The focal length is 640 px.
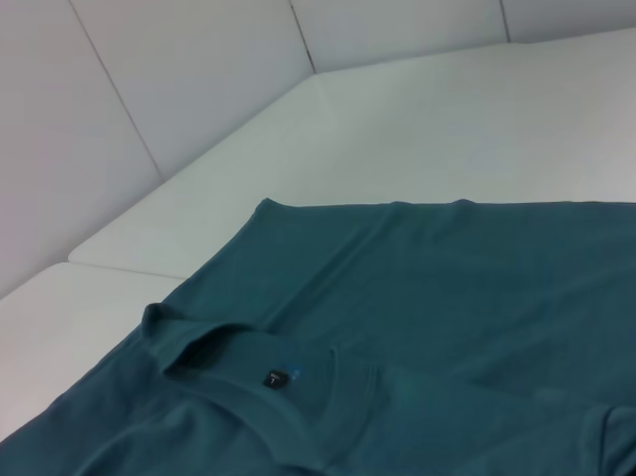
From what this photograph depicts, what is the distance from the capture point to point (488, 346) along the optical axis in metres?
0.432

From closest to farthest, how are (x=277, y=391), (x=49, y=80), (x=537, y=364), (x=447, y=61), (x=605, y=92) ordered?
(x=537, y=364) < (x=277, y=391) < (x=605, y=92) < (x=49, y=80) < (x=447, y=61)

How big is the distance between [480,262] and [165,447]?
276 mm

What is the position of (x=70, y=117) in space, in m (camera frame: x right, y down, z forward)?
(-0.335, -0.164, 0.883)

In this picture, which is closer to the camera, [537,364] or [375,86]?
[537,364]

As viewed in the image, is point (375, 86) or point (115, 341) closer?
point (115, 341)

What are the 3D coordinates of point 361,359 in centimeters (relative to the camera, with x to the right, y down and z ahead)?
(3.1, 8.8, 46.4)

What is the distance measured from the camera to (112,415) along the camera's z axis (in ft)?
1.691

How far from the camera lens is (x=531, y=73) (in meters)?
0.832

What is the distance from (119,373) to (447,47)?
0.727 metres

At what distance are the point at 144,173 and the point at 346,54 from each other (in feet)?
1.378

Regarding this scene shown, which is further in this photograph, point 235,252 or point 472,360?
point 235,252

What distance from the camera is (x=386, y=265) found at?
56.4cm

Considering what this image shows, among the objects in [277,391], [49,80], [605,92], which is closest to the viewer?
[277,391]

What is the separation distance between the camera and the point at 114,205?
0.946 metres

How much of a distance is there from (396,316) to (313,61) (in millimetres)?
809

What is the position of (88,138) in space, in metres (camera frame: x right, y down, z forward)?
(-0.319, -0.138, 0.906)

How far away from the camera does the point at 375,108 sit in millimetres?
937

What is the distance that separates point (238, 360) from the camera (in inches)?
19.81

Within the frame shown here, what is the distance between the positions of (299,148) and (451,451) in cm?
60.5

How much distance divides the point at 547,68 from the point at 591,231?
0.398 m

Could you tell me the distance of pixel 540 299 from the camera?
455 mm

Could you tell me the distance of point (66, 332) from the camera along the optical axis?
2.230 feet
